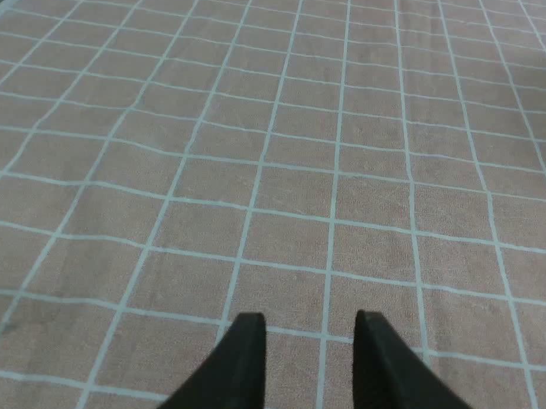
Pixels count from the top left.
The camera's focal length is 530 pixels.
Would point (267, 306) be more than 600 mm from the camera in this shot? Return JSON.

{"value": false}

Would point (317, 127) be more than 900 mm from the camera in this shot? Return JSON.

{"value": false}

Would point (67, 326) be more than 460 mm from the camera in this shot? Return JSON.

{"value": false}

